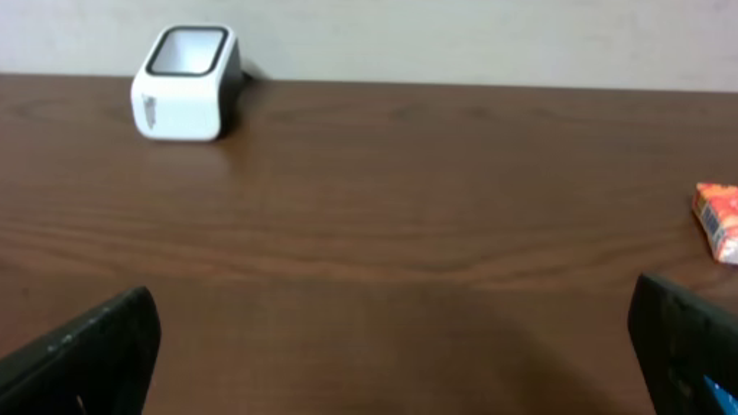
(1) Does the white barcode scanner at pixel x=188, y=81 appear on the right-hand side relative to the gripper?
Solution: no
(2) How far in front of the tool tip does the white barcode scanner at pixel x=188, y=81 sit along the gripper's axis, ignoring sideways offset? Answer in a sentence.
Solution: The along-axis distance from the fingertips to the white barcode scanner at pixel x=188, y=81 works out to 369 mm.
